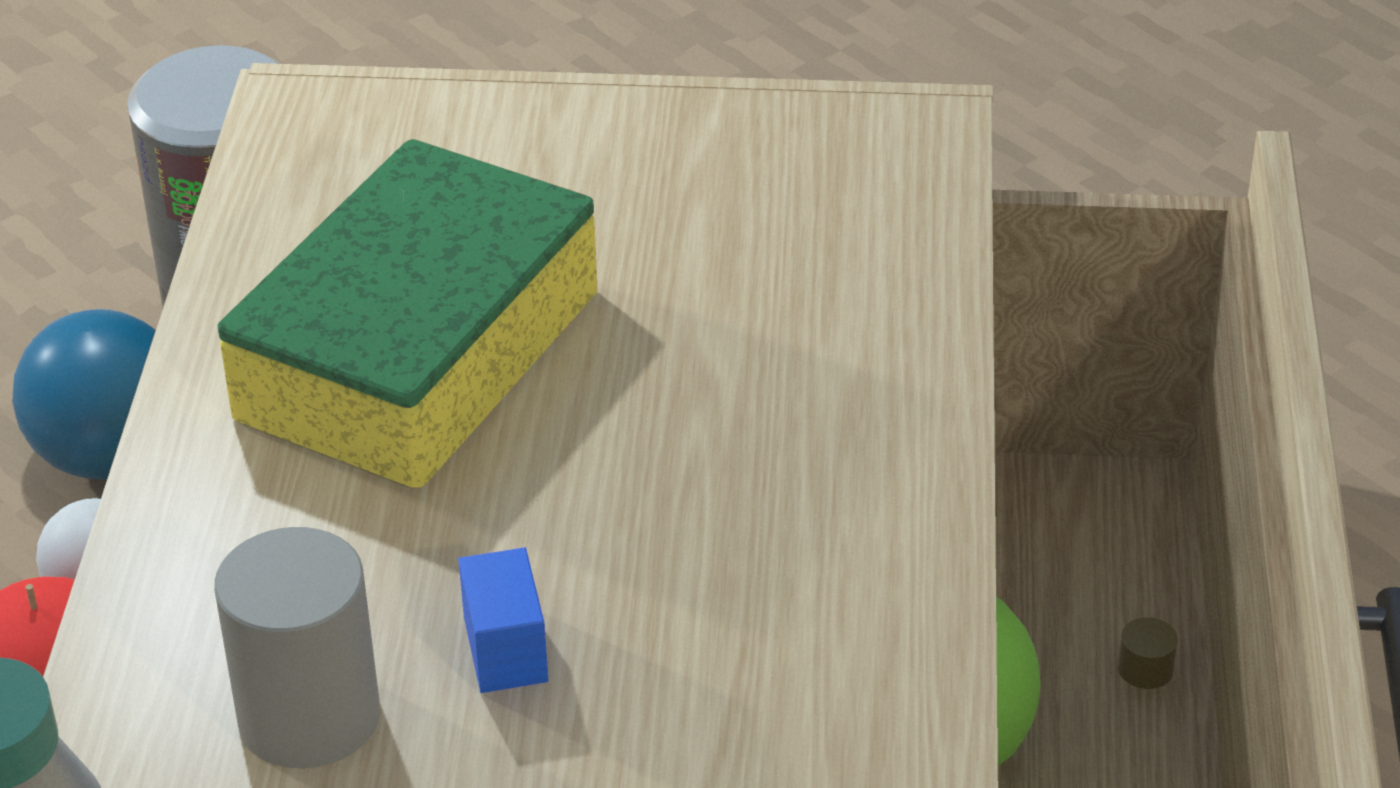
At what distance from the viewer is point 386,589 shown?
868 millimetres

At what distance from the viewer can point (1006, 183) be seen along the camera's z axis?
4.248ft

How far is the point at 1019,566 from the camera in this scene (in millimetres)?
1100

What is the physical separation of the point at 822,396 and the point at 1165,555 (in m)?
0.23

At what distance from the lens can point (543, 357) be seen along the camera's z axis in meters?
0.95

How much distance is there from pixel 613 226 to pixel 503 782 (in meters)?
0.25

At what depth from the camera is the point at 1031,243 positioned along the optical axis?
1.08 m

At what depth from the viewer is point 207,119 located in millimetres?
1131

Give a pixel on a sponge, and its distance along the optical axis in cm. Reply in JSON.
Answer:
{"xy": [410, 311], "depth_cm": 90.3}

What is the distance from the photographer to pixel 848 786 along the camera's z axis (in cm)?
80.8

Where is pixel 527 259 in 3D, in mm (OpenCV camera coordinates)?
(-54, -42, 921)

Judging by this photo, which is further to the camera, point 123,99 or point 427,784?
point 123,99

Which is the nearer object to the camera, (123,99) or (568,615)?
(568,615)

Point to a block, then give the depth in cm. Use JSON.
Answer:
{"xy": [503, 620], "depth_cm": 82.2}

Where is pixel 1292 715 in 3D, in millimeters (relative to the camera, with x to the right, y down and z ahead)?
(178, 97, 877)

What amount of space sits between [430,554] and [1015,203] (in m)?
0.30

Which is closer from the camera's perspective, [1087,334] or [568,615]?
[568,615]

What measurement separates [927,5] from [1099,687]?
45.6 cm

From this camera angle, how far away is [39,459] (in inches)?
45.90
